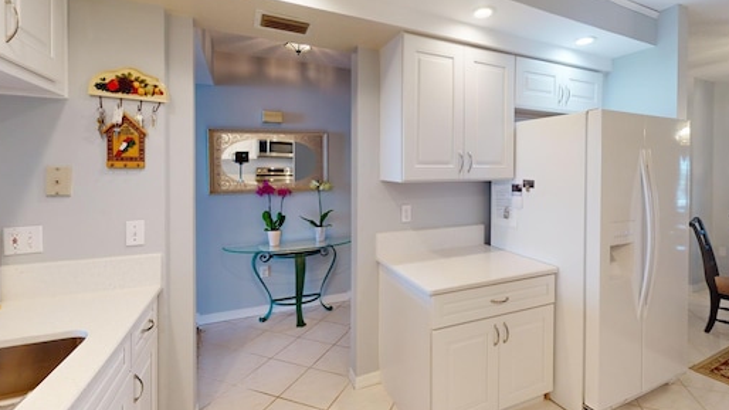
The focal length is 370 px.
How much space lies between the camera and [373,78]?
242cm

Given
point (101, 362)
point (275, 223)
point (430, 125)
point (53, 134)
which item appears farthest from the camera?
point (275, 223)

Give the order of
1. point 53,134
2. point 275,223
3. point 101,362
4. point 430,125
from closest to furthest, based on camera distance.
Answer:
1. point 101,362
2. point 53,134
3. point 430,125
4. point 275,223

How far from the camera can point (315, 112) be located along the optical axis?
156 inches

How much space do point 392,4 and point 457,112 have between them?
71cm

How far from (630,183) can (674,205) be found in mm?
461

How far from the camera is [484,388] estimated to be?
1921 mm

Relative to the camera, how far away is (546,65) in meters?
2.58

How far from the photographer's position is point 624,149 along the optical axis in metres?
1.97

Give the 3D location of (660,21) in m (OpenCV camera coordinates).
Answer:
(2.10, -1.30, 2.55)

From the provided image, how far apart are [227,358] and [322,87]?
8.89 feet

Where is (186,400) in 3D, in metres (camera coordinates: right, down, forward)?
(-0.94, 1.05, 2.03)

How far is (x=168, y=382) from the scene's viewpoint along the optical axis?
199cm

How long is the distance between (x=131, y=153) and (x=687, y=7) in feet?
11.7

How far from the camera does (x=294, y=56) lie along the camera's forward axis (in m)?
3.69

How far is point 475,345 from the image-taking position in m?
1.89

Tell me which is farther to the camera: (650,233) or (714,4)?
(714,4)

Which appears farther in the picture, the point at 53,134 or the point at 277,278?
the point at 277,278

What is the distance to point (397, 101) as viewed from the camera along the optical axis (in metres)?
2.18

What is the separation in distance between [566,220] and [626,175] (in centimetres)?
39

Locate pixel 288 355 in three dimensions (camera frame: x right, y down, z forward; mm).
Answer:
(-585, 1184, 2946)

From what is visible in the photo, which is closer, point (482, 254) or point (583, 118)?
point (583, 118)

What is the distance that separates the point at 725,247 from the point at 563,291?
12.7 ft
